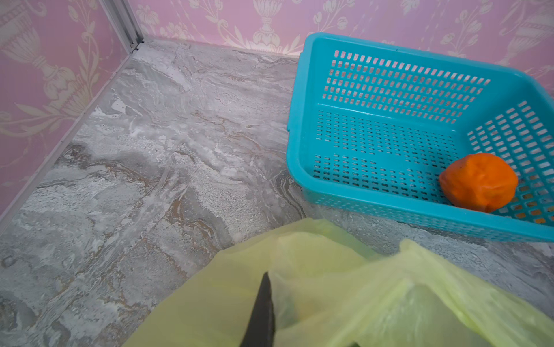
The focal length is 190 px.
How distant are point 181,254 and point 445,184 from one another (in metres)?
0.373

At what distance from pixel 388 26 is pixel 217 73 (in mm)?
378

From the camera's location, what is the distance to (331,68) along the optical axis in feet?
1.093

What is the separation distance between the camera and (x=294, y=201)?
0.280 m

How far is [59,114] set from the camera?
346 millimetres

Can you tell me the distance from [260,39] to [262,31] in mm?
17

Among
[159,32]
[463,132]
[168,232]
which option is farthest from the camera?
[159,32]

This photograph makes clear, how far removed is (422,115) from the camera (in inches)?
14.17

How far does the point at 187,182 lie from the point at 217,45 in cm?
35.3

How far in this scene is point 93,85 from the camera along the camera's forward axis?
1.327ft

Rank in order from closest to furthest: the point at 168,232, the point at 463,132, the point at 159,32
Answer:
the point at 168,232, the point at 463,132, the point at 159,32

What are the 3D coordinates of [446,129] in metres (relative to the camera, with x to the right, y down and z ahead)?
(0.324, -0.071, 0.366)

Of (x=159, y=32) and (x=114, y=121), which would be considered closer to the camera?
(x=114, y=121)

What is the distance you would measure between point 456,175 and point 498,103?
0.160m

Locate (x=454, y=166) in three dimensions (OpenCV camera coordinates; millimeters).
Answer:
(257, -5, 277)

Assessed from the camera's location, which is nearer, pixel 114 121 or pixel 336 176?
pixel 336 176

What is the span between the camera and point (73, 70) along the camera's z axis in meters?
0.361

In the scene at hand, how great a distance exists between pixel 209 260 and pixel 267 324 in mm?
197

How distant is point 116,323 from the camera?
0.656 feet

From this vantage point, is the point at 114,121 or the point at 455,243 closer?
the point at 455,243

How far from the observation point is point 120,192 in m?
0.266

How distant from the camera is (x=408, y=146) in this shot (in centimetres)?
34.3

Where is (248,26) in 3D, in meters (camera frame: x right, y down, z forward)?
(-0.061, -0.306, 0.445)
